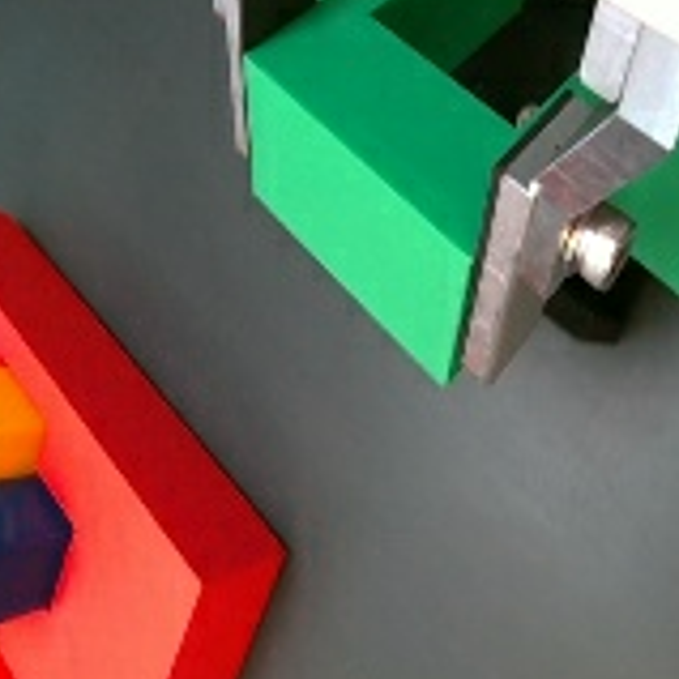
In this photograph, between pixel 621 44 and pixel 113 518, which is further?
pixel 113 518

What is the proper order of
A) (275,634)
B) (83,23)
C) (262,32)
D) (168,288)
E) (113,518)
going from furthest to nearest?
(83,23) → (168,288) → (275,634) → (113,518) → (262,32)

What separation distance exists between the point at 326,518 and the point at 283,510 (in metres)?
0.021

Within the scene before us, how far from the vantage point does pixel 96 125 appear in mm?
345

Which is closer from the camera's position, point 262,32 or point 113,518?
point 262,32

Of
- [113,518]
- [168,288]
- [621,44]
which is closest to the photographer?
[621,44]

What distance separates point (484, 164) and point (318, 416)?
0.149m

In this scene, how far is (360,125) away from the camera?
140mm

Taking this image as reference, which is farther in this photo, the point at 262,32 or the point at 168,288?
the point at 168,288

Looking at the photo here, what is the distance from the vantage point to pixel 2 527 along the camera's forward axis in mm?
252

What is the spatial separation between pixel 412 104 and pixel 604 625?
0.143 meters

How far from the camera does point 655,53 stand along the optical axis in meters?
0.092

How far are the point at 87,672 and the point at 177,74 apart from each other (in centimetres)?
20.1

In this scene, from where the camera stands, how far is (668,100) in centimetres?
9.4

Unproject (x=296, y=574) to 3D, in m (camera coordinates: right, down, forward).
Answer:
(-0.018, 0.073, 0.274)

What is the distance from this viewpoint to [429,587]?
243 millimetres

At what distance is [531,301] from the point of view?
4.94 inches

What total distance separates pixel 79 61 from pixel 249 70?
0.245 meters

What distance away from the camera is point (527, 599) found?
0.224m

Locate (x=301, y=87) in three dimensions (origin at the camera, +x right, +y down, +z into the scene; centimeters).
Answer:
(-0.8, -4.1, 14.5)

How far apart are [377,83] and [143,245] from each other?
20.6 cm

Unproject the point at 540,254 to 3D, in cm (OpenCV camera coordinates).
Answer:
(3.4, -1.1, 11.3)

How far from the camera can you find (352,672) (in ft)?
0.851
